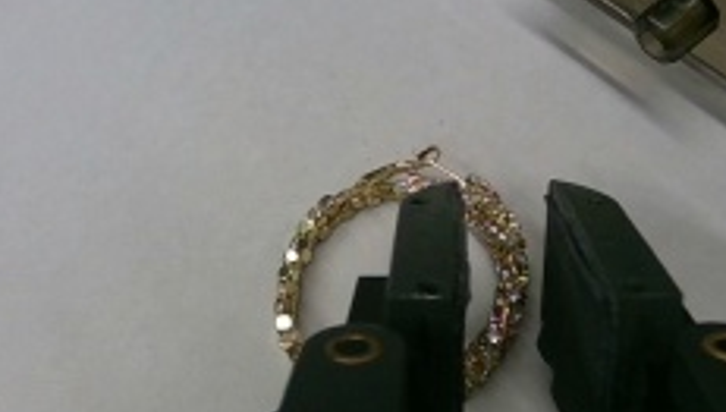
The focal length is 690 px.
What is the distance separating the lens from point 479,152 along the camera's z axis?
12.8cm

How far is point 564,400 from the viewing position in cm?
8.8

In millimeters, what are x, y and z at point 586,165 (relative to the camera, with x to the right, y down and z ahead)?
(40, -7, 120)

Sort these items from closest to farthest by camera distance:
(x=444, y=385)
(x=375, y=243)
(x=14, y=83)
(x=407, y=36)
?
(x=444, y=385), (x=375, y=243), (x=407, y=36), (x=14, y=83)

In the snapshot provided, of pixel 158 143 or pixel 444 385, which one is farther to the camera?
pixel 158 143

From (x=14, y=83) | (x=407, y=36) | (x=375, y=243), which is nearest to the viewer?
(x=375, y=243)

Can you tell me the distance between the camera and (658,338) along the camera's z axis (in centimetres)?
6.7

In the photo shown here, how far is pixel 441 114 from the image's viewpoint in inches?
5.28

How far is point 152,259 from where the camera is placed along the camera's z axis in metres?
0.139

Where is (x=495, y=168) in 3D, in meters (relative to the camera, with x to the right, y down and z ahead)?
(0.025, -0.007, 0.125)

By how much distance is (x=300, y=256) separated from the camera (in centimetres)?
12.8

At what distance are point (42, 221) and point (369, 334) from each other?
0.354 feet

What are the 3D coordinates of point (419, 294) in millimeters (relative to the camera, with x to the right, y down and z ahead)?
(6, 9, 71)

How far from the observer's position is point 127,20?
17.5 centimetres

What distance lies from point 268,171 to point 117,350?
0.043 metres

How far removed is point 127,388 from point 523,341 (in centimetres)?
7.1

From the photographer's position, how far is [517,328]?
110mm

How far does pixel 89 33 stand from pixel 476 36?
0.321ft

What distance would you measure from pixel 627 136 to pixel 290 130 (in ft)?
0.220

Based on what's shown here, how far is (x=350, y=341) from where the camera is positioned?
0.225ft

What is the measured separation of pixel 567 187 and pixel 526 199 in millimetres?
30

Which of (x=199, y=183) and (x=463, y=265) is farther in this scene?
(x=199, y=183)

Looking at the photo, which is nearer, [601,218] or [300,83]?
[601,218]
